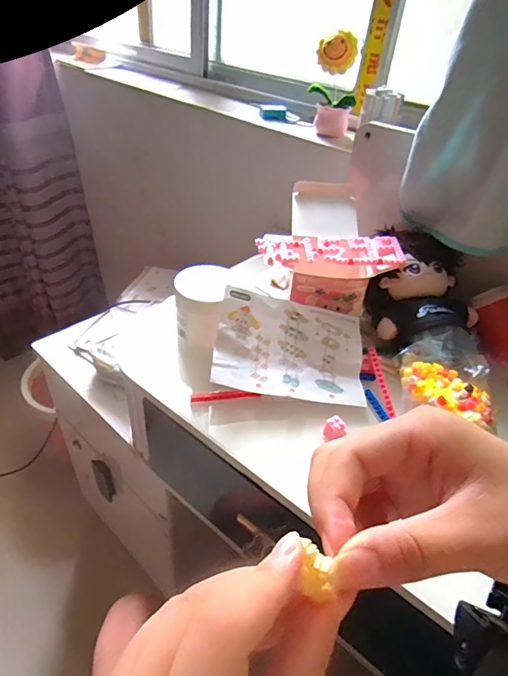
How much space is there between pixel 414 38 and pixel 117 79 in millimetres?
764

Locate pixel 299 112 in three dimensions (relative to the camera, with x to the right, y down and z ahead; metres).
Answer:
(0.083, -0.411, 0.770)

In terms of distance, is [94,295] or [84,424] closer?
[84,424]

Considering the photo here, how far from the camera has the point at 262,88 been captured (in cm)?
86.1

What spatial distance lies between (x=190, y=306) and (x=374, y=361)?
0.221 metres

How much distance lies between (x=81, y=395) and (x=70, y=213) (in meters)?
0.779

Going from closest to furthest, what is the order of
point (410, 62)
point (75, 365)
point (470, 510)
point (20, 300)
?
1. point (470, 510)
2. point (75, 365)
3. point (410, 62)
4. point (20, 300)

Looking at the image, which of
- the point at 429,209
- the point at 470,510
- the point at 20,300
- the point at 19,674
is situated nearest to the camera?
the point at 470,510

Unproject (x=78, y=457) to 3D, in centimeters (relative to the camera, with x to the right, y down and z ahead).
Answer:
(-36.7, 24.8, 88.1)

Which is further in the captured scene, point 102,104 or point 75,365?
point 102,104

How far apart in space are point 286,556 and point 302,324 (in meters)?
0.360

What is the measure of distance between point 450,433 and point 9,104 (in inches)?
48.08

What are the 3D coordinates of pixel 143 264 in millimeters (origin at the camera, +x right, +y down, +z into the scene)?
(-312, -208, 1192)

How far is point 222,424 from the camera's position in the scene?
0.442 m

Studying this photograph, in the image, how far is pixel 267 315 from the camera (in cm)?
48.7

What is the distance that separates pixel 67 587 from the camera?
99.9cm

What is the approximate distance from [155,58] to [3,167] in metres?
0.488

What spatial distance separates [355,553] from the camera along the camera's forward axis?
150mm

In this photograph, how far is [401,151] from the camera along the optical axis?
55.0 cm

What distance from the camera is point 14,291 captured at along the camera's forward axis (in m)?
1.329

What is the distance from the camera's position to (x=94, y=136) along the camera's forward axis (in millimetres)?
1062

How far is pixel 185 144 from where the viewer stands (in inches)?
36.04

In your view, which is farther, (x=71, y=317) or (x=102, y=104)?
(x=71, y=317)
